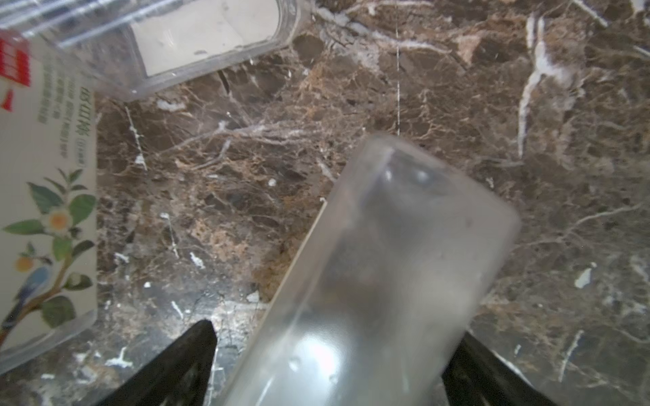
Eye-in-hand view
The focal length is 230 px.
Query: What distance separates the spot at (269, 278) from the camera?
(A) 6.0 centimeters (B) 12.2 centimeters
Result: B
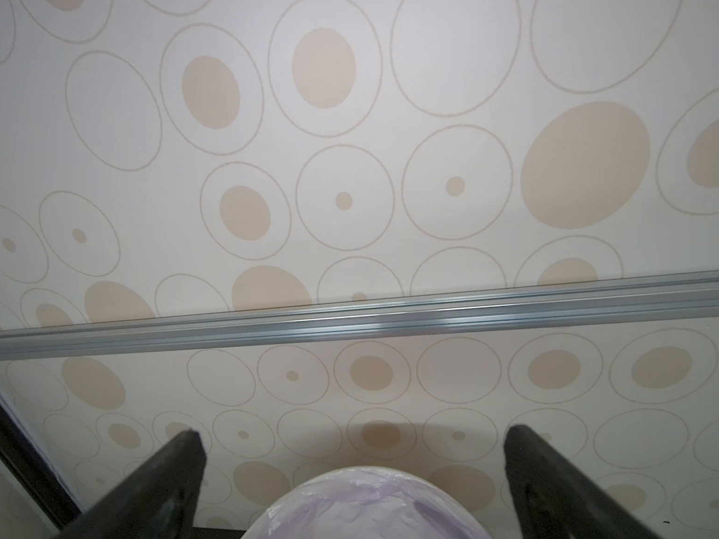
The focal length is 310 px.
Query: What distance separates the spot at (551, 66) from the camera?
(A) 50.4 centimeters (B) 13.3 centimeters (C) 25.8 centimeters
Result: C
